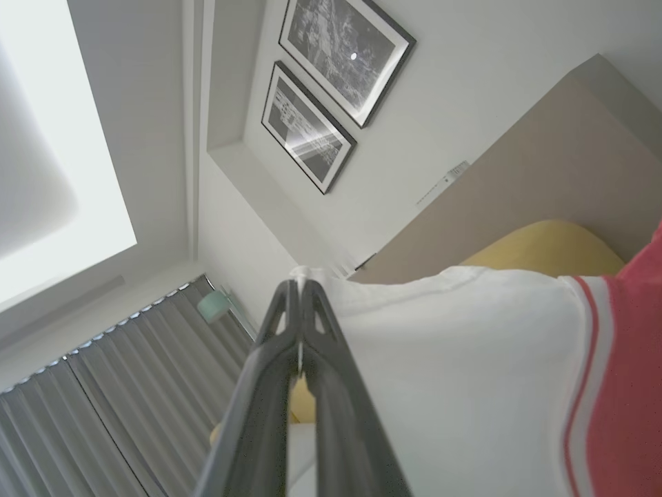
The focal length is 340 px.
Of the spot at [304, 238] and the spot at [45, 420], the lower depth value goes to the spot at [304, 238].
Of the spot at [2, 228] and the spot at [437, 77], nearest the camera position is the spot at [437, 77].
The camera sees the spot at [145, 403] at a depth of 2.9 m.
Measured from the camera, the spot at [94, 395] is 2.8 m away.
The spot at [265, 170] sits 2.2 m from the camera.
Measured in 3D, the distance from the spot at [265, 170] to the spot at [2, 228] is 1.7 m.
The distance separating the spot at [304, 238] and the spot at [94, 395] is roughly 2.6 m.
